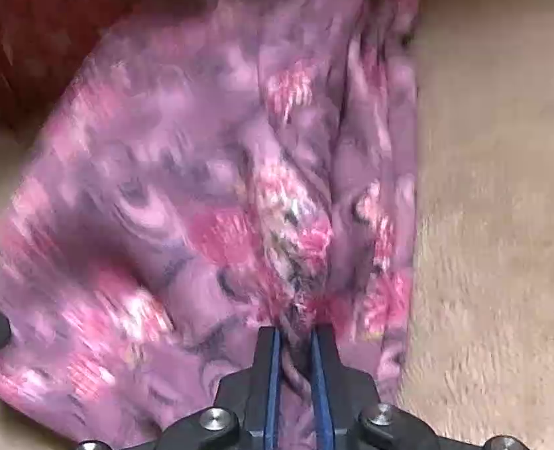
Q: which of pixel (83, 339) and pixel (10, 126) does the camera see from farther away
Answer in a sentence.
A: My answer is pixel (10, 126).
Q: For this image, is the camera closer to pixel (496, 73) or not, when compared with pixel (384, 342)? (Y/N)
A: N.
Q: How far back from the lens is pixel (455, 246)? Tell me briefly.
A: About 11.9 cm.
